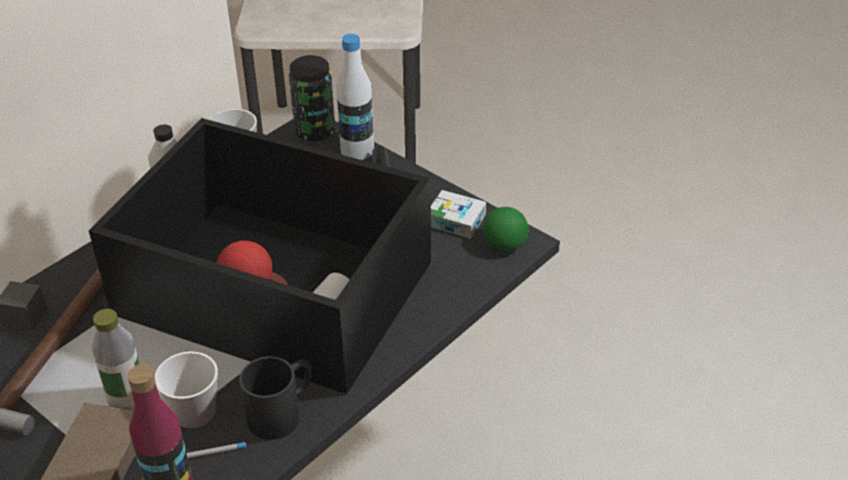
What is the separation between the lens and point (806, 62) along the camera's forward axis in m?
3.344

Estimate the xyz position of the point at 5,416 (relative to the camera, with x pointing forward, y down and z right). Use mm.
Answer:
(1531, 240, -570)

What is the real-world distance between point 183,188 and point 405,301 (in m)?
0.399

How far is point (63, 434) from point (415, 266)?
1.842 feet

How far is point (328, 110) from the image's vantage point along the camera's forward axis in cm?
200.6

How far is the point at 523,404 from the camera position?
2.366 metres

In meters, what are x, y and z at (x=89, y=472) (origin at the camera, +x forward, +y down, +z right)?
(1.448, 0.300, -0.431)

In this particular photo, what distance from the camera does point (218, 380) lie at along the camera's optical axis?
63.28 inches

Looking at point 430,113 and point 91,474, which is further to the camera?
point 430,113

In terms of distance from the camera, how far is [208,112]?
224.7 cm

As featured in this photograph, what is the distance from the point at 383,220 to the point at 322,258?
0.399 ft

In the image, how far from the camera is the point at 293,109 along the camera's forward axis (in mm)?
2009

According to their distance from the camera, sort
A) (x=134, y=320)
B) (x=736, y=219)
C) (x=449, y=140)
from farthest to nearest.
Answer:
1. (x=449, y=140)
2. (x=736, y=219)
3. (x=134, y=320)

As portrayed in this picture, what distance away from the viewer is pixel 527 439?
229.6 cm

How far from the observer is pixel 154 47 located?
2065 mm

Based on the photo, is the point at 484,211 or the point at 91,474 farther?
the point at 484,211

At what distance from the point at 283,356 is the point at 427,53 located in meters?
1.961

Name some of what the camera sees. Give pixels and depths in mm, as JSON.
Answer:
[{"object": "bottle", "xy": [354, 102], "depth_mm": 1916}, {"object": "mug", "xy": [276, 408], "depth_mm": 1490}]
